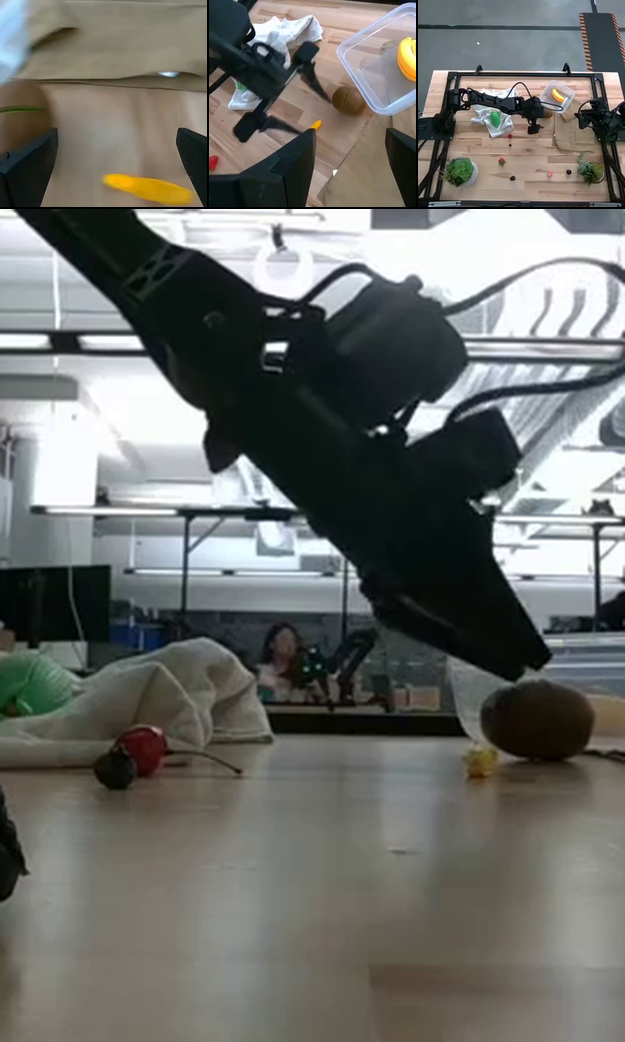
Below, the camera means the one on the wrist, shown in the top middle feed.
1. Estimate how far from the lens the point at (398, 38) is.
37.8 centimetres
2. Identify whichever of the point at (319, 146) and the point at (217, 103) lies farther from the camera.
The point at (217, 103)
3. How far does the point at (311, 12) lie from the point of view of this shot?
54.7 centimetres
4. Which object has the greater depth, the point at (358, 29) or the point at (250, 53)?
The point at (358, 29)
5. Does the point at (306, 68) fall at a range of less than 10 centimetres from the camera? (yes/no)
No
